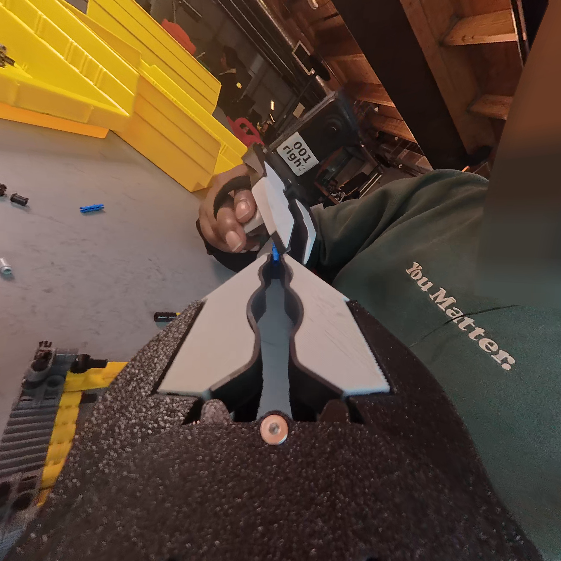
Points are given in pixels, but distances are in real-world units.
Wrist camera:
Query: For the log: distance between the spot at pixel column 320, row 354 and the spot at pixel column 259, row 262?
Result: Close to 6.2 cm.
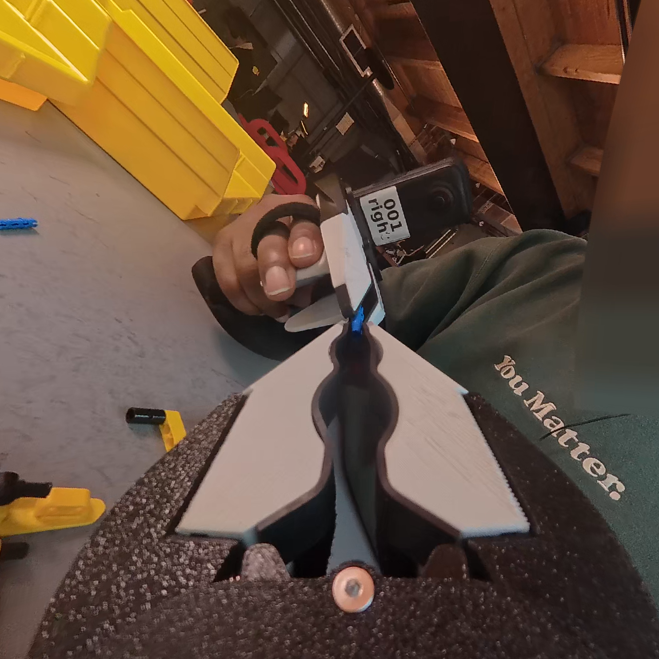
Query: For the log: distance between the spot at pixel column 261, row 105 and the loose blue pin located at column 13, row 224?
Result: Close to 524.0 cm.
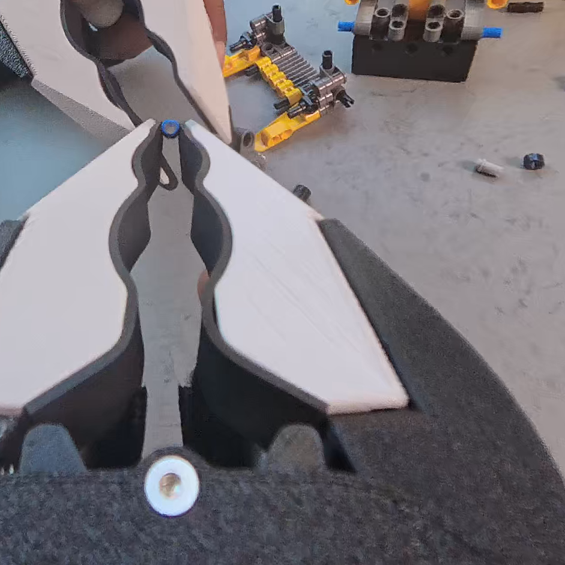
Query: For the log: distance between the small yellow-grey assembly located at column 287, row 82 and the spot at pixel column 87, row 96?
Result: Close to 13.6 cm.
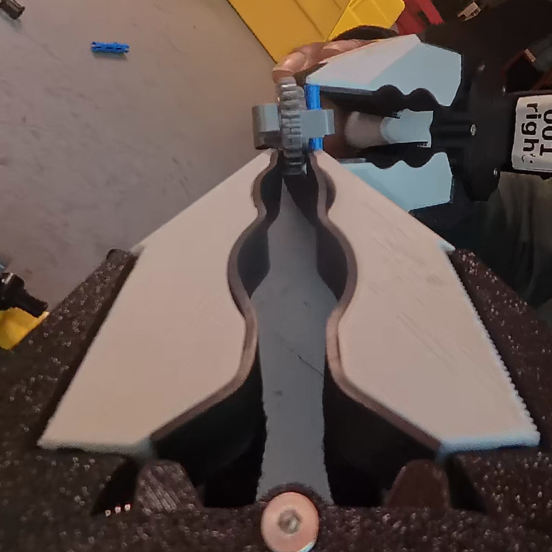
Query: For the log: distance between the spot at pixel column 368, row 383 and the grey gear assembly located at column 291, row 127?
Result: Close to 8.7 cm.
